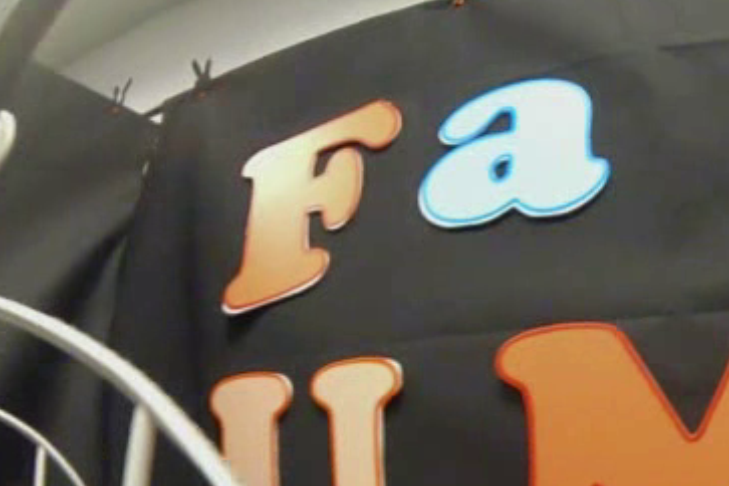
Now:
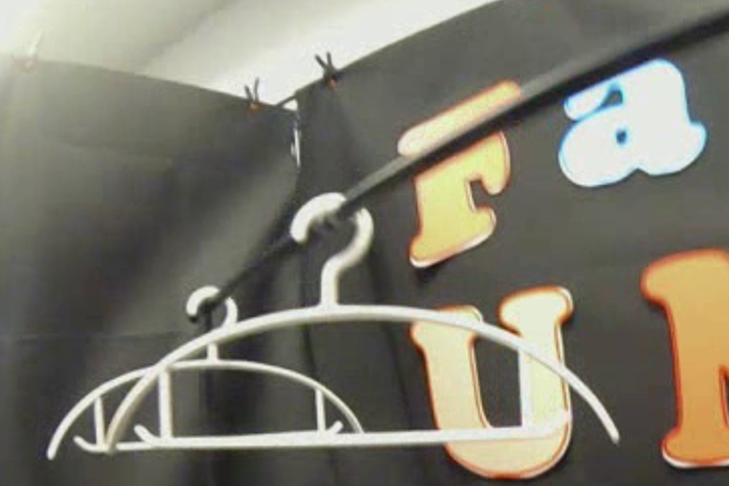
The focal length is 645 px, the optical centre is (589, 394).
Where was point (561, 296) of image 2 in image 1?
[388, 369]
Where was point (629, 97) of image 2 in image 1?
[521, 121]
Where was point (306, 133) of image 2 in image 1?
[162, 151]
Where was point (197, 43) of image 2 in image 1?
[104, 54]
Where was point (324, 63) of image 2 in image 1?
[200, 70]
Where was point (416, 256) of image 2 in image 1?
[229, 301]
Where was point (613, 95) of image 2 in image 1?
[502, 118]
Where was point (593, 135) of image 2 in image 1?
[467, 165]
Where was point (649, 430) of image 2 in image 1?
out of view
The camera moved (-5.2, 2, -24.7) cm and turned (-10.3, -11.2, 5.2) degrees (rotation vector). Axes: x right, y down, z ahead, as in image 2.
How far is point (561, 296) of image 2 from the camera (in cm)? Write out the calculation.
In image 1: (388, 369)
Lens distortion: too large to triangulate
Depth ≈ 97.2 cm
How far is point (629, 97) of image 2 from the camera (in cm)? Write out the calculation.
In image 1: (521, 121)
Lens distortion: too large to triangulate
Depth ≈ 92.4 cm
